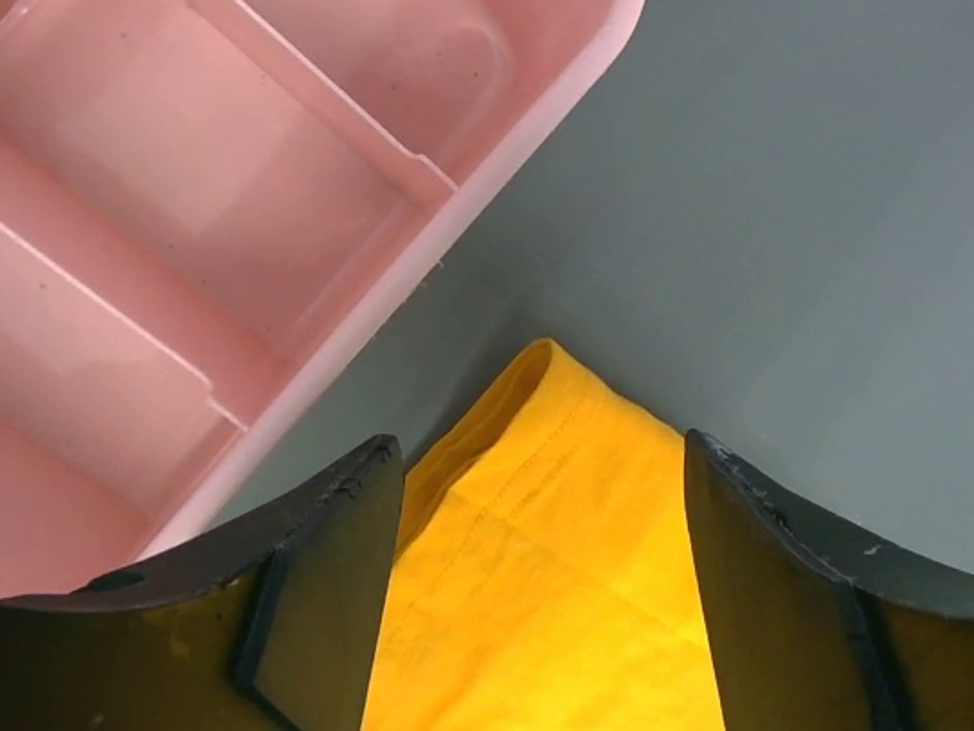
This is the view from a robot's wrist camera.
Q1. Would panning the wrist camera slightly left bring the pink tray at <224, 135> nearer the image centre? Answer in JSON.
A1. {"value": "yes"}

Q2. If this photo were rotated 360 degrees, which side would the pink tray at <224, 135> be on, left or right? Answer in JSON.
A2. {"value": "left"}

